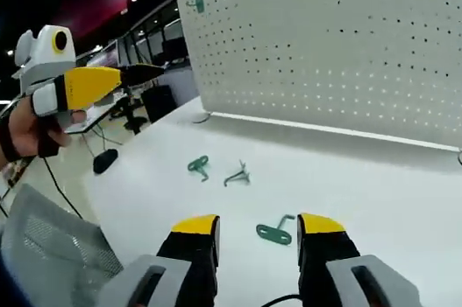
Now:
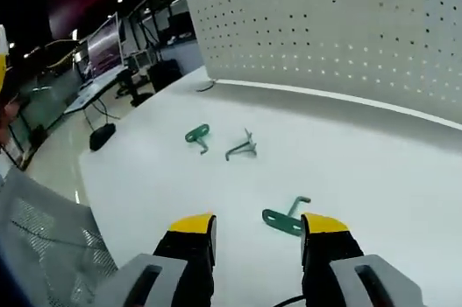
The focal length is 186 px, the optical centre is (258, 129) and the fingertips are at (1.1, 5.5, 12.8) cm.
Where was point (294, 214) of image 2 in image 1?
[282, 227]
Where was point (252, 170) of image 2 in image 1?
[247, 195]
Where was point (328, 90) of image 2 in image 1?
[315, 122]
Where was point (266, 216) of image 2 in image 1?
[259, 230]
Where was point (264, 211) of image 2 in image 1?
[257, 226]
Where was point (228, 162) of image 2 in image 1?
[226, 188]
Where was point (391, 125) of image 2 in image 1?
[373, 152]
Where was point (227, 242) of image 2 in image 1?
[227, 252]
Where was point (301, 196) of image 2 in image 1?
[288, 214]
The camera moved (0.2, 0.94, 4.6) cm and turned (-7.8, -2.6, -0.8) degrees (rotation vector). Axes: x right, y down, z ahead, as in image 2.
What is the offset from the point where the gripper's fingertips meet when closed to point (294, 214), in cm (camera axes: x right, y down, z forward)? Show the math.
In image 1: (282, 227)
Lens distortion: too large to triangulate
Estimated depth ≈ 16.8 cm
Right of the camera ≈ 3.6 cm
Down from the camera ≈ 8.5 cm
Offset = (right, down, depth) - fingertips = (3.6, 8.5, 16.8) - (1.1, 5.5, 12.8) = (2.5, 3.0, 4.0) cm
Is that point where the fingertips would close? no
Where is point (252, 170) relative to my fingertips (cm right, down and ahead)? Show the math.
In image 1: (247, 195)
Lens distortion: small
With the camera's turn undone = (247, 195) rotated by (7.8, 2.6, 0.8) degrees = (255, 167)
Parallax in x = 255 - 252 = 3 px, too small to triangulate
Estimated depth ≈ 22.5 cm
Right of the camera ≈ -0.6 cm
Down from the camera ≈ 5.1 cm
Offset = (right, down, depth) - fingertips = (-0.6, 5.1, 22.5) - (1.1, 5.5, 12.8) = (-1.7, -0.4, 9.7) cm
Is that point where the fingertips would close? no
